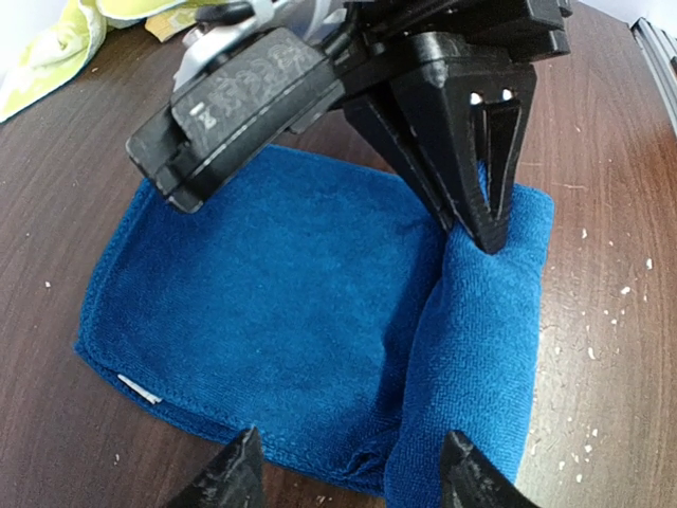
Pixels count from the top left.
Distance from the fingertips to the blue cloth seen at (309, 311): 6.7 centimetres.
